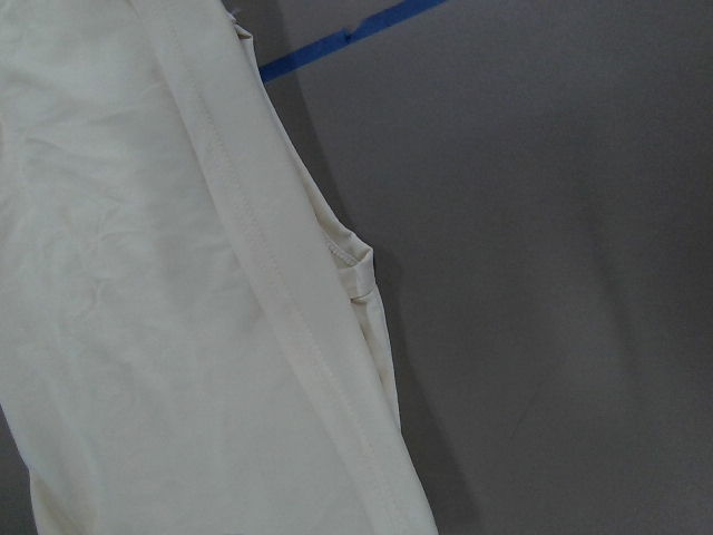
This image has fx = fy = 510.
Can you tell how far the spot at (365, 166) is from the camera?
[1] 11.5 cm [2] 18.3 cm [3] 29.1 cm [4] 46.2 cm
[3] 29.1 cm
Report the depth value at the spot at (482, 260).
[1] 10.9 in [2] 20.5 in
[1] 10.9 in
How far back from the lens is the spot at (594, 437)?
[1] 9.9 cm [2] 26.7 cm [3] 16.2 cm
[2] 26.7 cm
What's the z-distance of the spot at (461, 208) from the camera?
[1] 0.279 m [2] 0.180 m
[1] 0.279 m
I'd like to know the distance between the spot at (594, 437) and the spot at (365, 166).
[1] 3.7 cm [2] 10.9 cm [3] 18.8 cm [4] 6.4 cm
[3] 18.8 cm
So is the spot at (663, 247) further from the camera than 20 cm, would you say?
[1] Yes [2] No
[1] Yes
